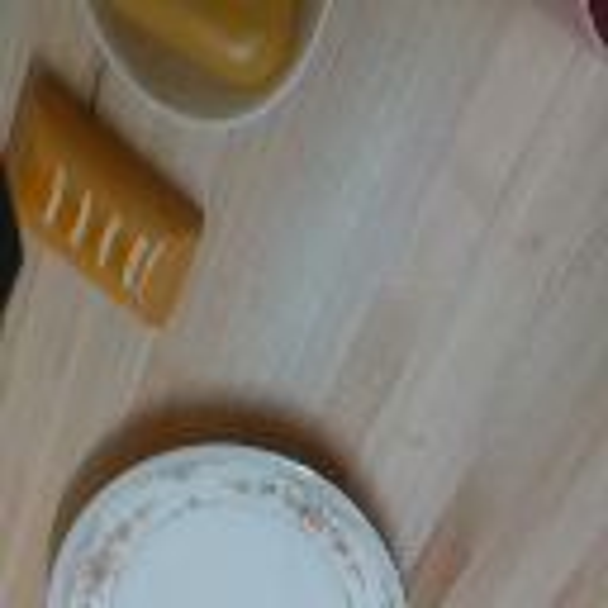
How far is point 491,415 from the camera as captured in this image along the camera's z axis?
0.37 metres

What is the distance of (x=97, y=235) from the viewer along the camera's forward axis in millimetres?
294

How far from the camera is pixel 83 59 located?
0.29 m

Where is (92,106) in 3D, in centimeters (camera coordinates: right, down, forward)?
(-10.9, -7.5, 30.2)

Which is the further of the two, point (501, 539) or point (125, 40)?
point (501, 539)

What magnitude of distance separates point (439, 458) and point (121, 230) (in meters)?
0.22

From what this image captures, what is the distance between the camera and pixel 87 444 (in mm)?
378

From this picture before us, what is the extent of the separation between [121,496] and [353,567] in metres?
0.15

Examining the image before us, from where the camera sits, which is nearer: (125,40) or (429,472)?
(125,40)

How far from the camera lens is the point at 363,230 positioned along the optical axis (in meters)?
0.32

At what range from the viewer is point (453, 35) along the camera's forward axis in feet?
0.94

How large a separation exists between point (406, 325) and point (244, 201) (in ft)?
0.36

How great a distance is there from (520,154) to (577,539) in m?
0.21

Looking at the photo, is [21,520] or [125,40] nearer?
[125,40]

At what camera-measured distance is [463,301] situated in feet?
1.11

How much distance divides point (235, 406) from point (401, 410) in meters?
0.10

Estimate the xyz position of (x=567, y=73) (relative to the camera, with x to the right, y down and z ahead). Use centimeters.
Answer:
(13.0, -8.5, 29.2)

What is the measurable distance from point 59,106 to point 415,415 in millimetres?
239

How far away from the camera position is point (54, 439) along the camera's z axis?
0.38 m

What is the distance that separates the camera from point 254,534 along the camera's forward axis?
38.6 cm

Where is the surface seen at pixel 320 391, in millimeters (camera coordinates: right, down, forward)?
(10, 41, 360)
